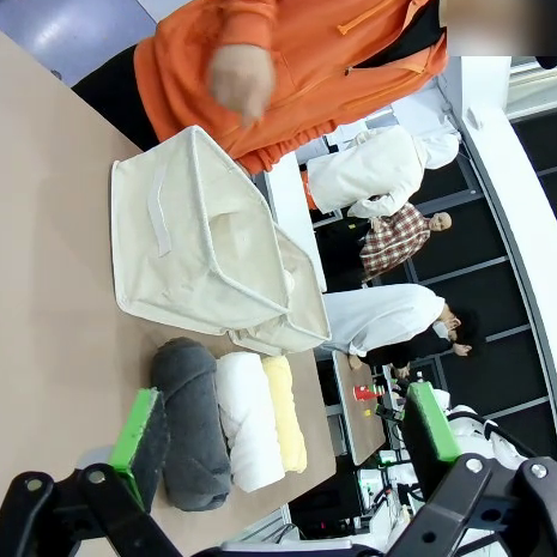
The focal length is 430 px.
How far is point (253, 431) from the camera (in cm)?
61.3
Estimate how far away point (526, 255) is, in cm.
380.6
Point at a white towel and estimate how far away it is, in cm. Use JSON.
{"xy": [247, 412], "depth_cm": 62.0}
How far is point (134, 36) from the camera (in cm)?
225.6
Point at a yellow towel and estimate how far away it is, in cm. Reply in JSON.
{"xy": [297, 461], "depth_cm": 72.2}
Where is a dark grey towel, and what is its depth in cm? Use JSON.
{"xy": [197, 467], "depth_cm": 45.0}
